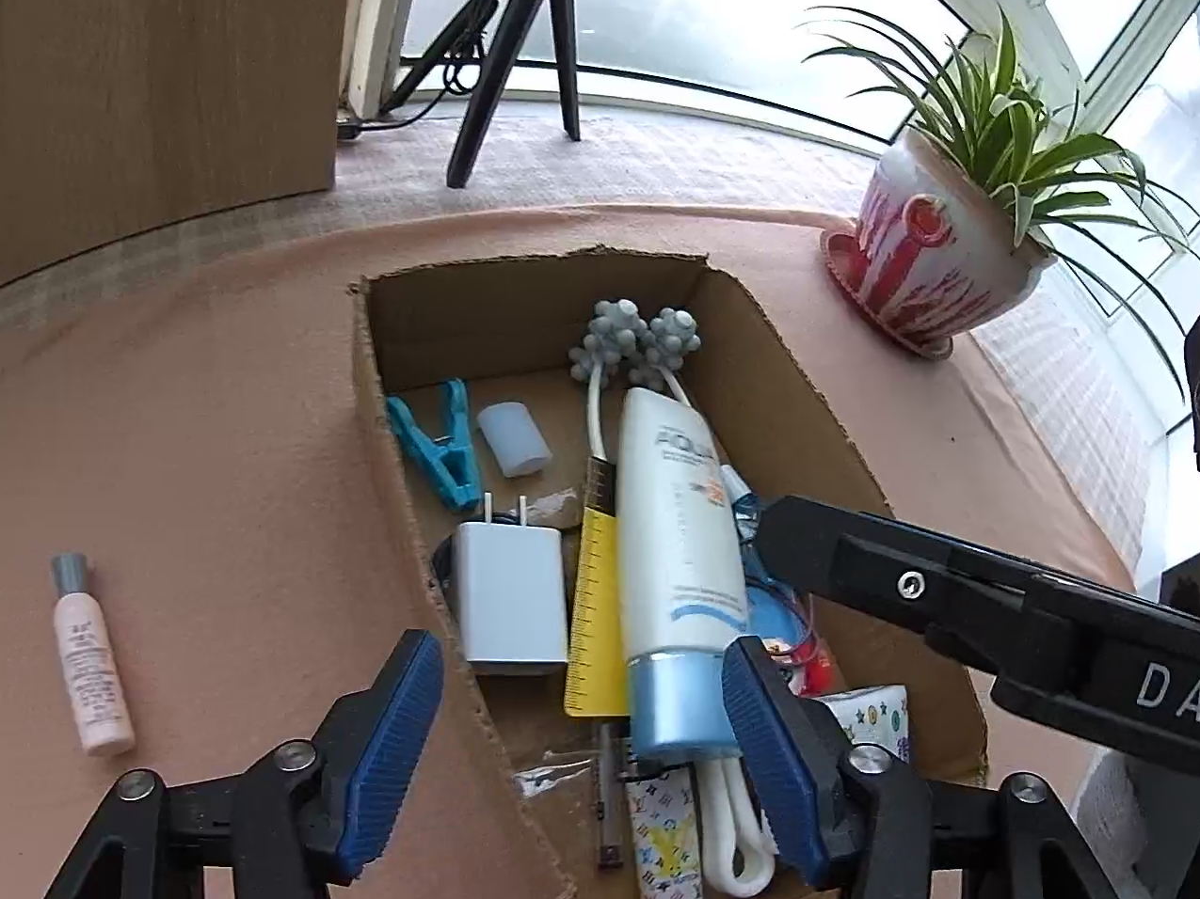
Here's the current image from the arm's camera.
Operator: Of the left or right border of the picture, which does the small bottle at [106, 694] sit away from?
Robot: Right.
Operator: Which way, left or right in the camera's view, would the charger move if kicked on the side turned toward the small bottle at [106, 694]?
Robot: Right.
